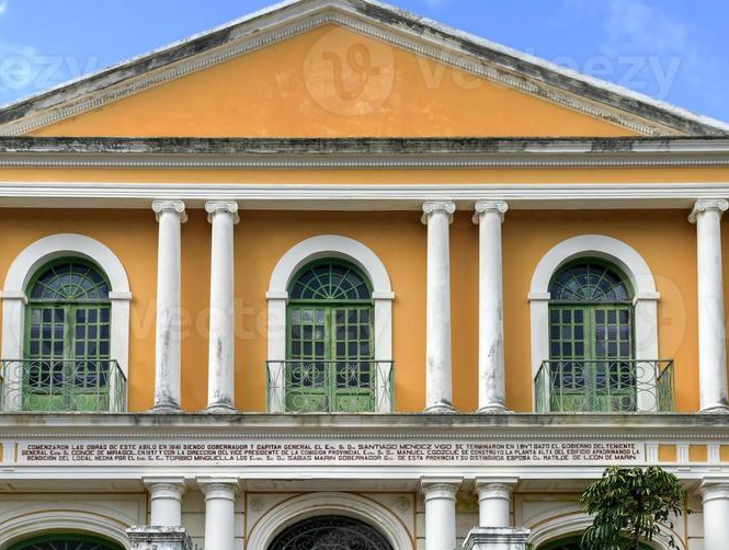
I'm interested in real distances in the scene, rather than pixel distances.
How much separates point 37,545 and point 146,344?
10.7 feet

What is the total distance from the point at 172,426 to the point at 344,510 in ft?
9.34

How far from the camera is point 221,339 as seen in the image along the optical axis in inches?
944

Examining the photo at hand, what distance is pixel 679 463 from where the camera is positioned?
23.6 m

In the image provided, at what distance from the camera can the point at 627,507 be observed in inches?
872

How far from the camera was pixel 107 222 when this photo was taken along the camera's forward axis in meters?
25.5

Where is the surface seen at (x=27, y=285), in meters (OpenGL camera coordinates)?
(-4.92, -0.15, -25.27)

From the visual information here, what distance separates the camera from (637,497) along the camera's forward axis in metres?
22.1

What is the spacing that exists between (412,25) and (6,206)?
6.45m

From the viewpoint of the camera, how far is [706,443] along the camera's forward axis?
77.5ft

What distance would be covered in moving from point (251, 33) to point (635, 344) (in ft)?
23.6

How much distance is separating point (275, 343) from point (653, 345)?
17.9ft

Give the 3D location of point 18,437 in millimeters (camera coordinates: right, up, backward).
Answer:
(-4690, -2201, -23319)

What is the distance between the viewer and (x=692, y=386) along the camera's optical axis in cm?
2486

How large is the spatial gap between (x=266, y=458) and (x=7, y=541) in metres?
4.00

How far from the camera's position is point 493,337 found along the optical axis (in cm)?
2409

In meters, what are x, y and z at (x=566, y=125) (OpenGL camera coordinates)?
(2.94, 2.17, -25.44)

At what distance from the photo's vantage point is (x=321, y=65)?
83.9 feet
